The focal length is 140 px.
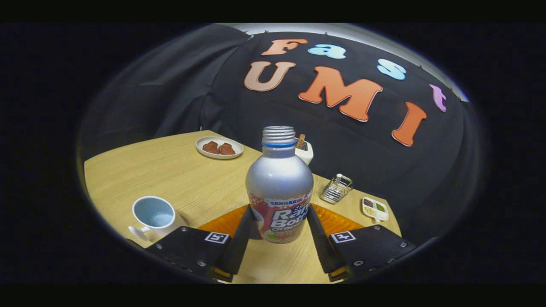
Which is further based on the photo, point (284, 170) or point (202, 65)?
point (202, 65)

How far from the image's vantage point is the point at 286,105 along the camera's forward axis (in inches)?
28.03

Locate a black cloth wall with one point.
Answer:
(170, 94)

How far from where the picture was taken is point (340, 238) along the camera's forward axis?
67 millimetres

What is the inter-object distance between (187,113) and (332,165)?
0.98 meters

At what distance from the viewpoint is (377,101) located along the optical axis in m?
0.52

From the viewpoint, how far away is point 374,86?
0.49 meters

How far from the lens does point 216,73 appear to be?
709mm

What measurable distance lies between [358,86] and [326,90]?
18.8 centimetres

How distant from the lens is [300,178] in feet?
0.36

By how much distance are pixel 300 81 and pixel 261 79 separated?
9.82 inches

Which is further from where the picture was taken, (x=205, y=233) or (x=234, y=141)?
(x=234, y=141)

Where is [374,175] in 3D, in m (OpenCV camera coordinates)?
(0.547, 0.128, 0.622)

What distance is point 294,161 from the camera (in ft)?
0.37

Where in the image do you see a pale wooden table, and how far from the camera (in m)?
(187, 179), 0.338 m

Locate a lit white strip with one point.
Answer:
[341, 30]

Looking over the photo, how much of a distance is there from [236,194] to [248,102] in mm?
672

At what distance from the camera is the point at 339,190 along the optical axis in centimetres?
43.0

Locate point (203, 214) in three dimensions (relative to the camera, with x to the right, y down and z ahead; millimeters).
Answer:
(-167, 151, 251)

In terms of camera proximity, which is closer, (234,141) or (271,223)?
(271,223)
